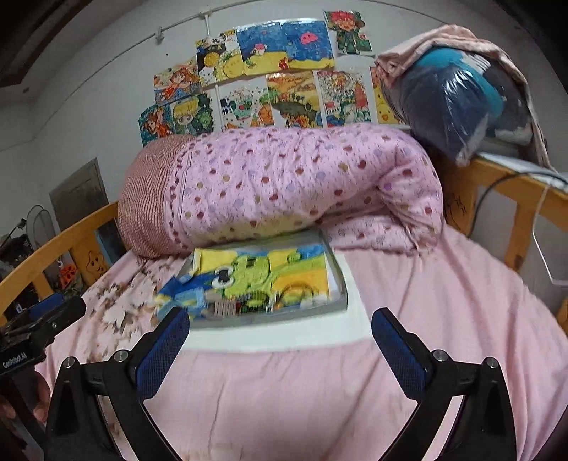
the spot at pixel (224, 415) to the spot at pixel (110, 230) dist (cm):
180.3
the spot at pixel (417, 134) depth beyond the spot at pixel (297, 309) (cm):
9.5
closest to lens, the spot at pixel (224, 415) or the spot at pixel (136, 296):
spot at pixel (224, 415)
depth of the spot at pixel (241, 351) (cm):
30.8
